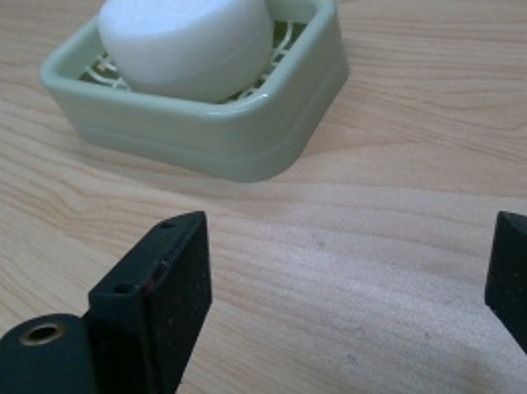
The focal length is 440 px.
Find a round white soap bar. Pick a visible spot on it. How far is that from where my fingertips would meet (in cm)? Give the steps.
Where the fingertips would meet: at (347, 258), depth ~ 11.2 cm
Round white soap bar: at (184, 31), depth ~ 15.1 cm
Ahead = object depth - fingertip depth = 15.1 - 11.2 = 3.9 cm
Right of the fingertips ~ -5.3 cm
Down from the fingertips ~ -7.6 cm
Total distance = sqrt(ahead**2 + right**2 + down**2) = sqrt(3.9**2 + (-5.3)**2 + (-7.6)**2) = 10.1 cm
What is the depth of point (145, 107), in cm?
16.1
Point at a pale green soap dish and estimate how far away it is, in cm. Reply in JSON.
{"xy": [238, 139], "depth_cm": 15.4}
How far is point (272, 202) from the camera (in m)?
0.164
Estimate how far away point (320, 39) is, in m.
0.168
